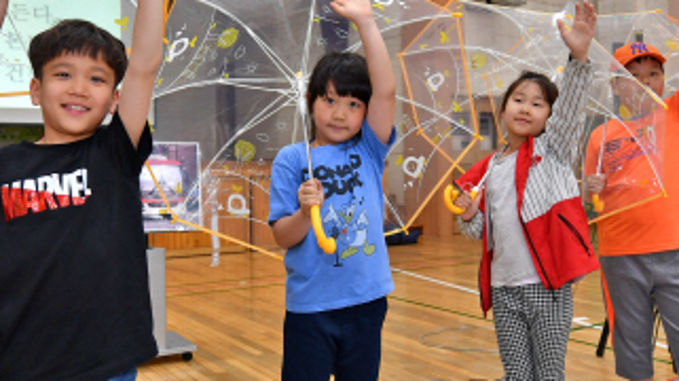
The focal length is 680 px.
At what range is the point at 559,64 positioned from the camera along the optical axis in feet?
8.35

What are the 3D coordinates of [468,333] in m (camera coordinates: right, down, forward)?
(0.73, 0.81, 4.00)

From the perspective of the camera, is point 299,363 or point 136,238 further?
point 299,363

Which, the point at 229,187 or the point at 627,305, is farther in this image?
the point at 627,305

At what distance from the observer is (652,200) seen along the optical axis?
221 cm

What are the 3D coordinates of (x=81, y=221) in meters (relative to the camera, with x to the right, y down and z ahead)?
(-0.47, 0.05, 1.21)

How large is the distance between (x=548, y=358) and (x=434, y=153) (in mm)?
670

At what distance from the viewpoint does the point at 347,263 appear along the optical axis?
1650 millimetres

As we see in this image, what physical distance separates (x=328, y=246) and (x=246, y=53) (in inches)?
25.7

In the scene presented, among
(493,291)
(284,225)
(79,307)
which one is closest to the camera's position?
(79,307)

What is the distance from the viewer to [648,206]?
2249 millimetres

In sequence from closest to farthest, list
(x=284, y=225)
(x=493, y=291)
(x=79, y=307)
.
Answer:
(x=79, y=307) → (x=284, y=225) → (x=493, y=291)

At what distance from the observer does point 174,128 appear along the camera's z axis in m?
1.89

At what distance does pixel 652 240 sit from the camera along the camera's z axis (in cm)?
224

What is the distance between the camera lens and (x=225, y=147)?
74.1 inches

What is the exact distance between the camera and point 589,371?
3214 millimetres

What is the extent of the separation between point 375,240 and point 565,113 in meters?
0.72

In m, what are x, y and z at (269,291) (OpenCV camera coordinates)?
(-0.57, 0.80, 5.52)

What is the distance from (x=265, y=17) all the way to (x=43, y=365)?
1.05 m

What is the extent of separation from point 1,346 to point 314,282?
705 millimetres

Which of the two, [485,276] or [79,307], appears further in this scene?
[485,276]

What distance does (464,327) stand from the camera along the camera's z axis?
13.6 ft

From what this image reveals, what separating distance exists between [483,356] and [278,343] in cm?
110
